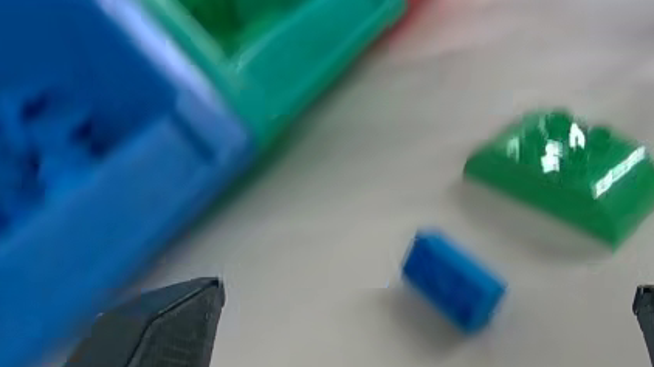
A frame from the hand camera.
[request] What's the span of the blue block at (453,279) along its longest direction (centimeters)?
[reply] approx. 3.2 cm
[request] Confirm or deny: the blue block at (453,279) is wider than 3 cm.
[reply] no
